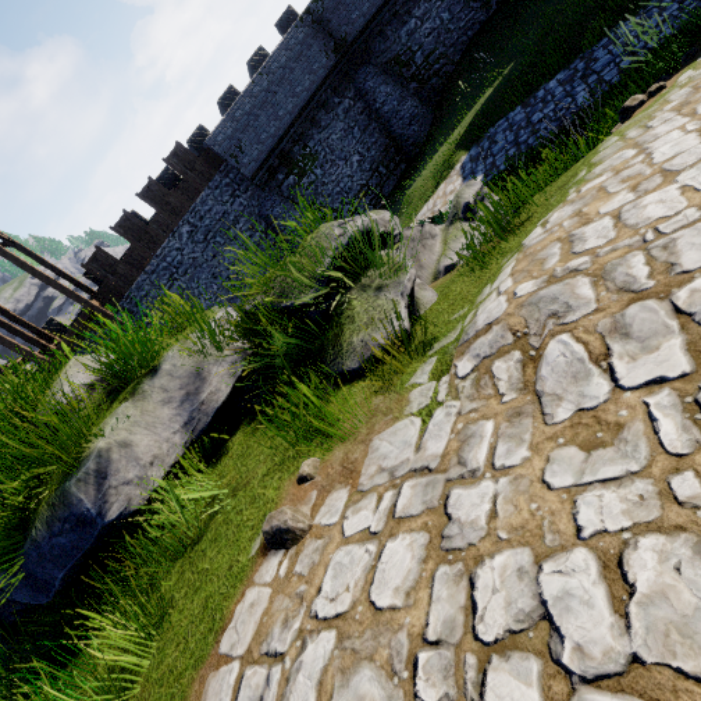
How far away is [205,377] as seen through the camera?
14.2 ft

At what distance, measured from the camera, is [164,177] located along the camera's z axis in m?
22.6

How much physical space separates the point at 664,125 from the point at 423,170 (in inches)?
594

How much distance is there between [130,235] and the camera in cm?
1921

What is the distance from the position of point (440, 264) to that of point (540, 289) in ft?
11.0

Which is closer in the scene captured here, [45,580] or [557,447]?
[557,447]

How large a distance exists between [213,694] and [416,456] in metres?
1.49

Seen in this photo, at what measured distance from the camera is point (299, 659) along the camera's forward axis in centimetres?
198

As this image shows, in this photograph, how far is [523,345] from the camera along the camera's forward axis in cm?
249

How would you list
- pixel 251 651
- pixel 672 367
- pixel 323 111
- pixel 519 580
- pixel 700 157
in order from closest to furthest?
1. pixel 519 580
2. pixel 672 367
3. pixel 251 651
4. pixel 700 157
5. pixel 323 111

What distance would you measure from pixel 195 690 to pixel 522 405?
7.09ft

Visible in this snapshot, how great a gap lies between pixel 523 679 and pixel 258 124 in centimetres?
2261

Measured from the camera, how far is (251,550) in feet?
9.49

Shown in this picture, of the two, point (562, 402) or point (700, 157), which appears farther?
point (700, 157)

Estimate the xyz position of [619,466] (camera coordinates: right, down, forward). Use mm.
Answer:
(921, 390, 1646)

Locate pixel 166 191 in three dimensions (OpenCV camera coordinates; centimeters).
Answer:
(-851, -737, 1940)

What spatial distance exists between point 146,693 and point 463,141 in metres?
15.3

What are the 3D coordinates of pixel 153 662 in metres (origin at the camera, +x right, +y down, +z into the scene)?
(-1.19, 1.86, 2.77)

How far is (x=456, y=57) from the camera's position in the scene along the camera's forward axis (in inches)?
838

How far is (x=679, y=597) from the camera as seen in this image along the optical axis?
1.25m

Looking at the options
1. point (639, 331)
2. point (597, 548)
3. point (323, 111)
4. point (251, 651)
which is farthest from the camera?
point (323, 111)

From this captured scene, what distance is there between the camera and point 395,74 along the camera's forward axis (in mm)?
22004

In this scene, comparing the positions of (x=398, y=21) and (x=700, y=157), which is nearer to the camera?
(x=700, y=157)
